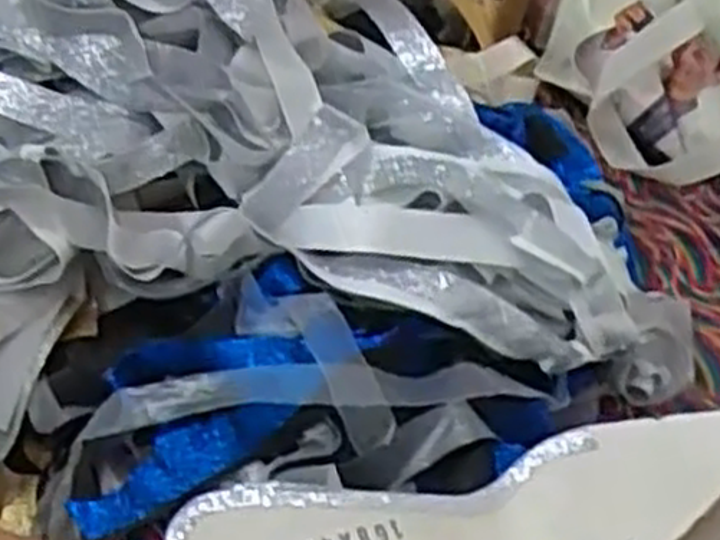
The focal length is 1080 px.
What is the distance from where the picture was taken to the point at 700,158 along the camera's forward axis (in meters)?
0.799

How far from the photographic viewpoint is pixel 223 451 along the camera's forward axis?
1.783 feet

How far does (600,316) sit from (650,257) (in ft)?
0.744

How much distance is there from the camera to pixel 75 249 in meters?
0.597

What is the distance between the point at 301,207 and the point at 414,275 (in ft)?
0.234

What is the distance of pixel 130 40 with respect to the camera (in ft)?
1.919

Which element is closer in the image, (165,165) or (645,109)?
(165,165)

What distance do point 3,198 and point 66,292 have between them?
69 millimetres

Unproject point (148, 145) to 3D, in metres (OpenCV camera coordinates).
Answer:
(-0.122, -0.072, 0.617)

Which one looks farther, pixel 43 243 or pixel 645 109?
pixel 645 109

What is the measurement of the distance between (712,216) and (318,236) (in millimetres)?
367

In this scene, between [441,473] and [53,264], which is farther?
[53,264]

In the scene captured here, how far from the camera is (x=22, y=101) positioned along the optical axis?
61.4 cm

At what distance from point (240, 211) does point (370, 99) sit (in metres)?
0.109

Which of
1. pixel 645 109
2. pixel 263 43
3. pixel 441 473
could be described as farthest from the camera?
pixel 645 109

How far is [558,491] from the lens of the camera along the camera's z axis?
0.481m

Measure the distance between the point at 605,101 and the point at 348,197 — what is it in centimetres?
33.8

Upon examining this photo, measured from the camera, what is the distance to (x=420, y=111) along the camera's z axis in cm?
63.3

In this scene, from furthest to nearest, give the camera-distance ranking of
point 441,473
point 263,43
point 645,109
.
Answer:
point 645,109 → point 263,43 → point 441,473

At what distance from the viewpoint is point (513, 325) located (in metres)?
0.577

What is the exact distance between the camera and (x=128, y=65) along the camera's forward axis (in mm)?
588

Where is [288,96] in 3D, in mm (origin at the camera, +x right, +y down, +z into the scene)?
(-39, -94, 584)

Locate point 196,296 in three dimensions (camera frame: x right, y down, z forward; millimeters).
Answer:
(-93, 15, 610)
